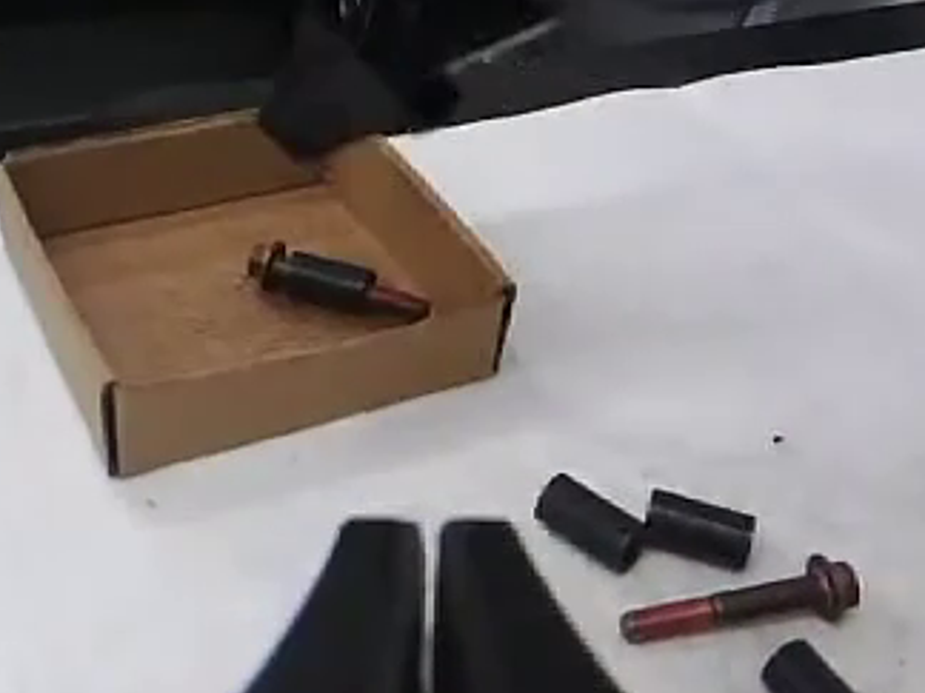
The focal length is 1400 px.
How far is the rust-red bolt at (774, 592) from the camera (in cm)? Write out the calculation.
Real size ≈ 7.0 cm
Edges: (630, 610), (857, 583)
Size in the image = sqrt((857 - 630)^2 + (610 - 583)^2) = 229 px
Depth = focal length * real size / size in the image = 1400 * 7.0 / 229 = 42.8 cm
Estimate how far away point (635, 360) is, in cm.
54.0
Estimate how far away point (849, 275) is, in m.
0.598
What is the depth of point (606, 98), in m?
0.719
